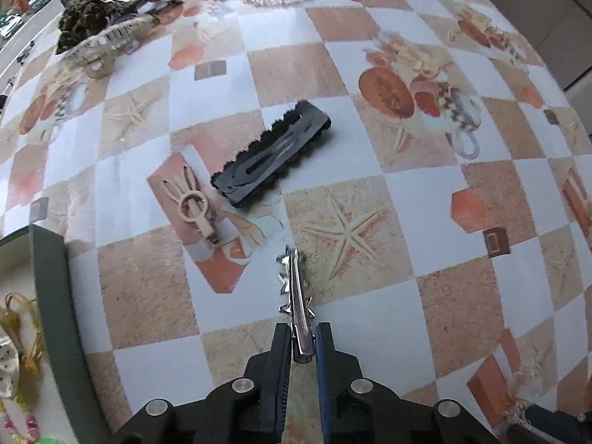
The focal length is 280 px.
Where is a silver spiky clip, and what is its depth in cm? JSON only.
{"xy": [296, 308], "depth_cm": 13.3}
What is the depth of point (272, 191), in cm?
16.0
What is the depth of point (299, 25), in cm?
18.6
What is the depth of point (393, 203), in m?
0.163
